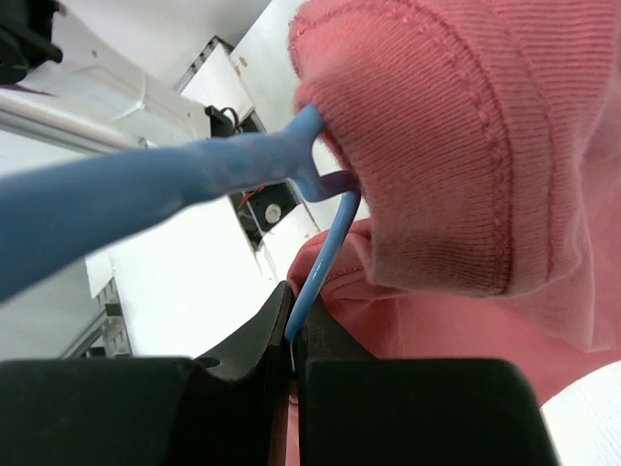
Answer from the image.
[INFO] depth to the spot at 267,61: 0.640 meters
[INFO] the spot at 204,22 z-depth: 0.719 meters
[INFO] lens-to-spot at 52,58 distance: 0.298 meters
